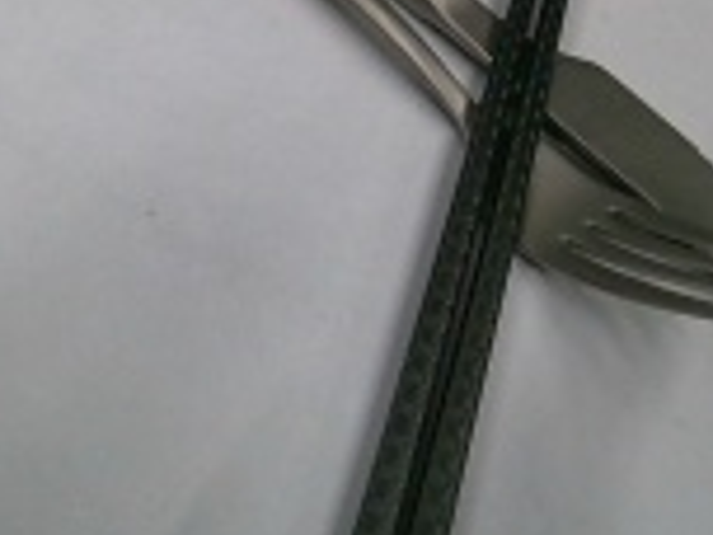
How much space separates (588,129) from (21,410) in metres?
0.109

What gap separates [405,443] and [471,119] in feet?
0.213

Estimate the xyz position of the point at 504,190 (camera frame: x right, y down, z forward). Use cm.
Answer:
(2.5, -1.4, 17.5)

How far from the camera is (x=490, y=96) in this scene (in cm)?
18.6

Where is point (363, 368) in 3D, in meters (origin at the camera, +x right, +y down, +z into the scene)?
(0.001, 0.015, 0.159)

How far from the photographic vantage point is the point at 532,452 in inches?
6.14

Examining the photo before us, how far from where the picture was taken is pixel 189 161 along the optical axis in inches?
6.91

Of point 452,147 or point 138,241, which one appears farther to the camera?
point 452,147

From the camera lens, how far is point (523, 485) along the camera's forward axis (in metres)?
0.153

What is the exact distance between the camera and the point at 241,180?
0.575 ft

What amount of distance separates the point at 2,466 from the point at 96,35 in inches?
3.36

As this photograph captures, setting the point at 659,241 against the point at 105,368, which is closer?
the point at 105,368

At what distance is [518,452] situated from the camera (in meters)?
0.156

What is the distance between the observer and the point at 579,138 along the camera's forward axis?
18.6cm

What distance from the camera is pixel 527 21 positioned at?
20.1 centimetres

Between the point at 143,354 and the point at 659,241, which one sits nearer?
the point at 143,354

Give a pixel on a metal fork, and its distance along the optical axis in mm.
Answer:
(696,260), 173 mm

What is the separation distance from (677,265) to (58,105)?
0.110 metres
